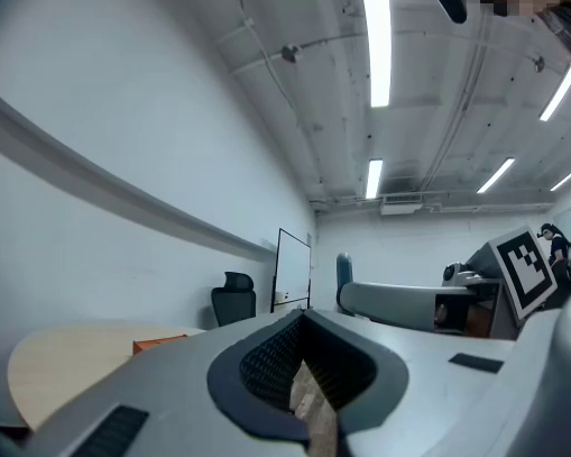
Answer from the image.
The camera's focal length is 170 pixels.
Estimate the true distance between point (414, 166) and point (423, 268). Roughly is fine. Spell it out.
eight feet
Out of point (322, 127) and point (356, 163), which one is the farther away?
point (356, 163)
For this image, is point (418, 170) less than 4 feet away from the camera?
nope
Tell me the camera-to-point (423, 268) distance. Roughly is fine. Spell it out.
ten feet
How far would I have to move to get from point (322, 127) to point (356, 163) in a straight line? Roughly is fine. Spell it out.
three feet
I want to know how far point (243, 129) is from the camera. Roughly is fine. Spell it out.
five feet
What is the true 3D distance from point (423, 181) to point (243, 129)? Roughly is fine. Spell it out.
twelve feet
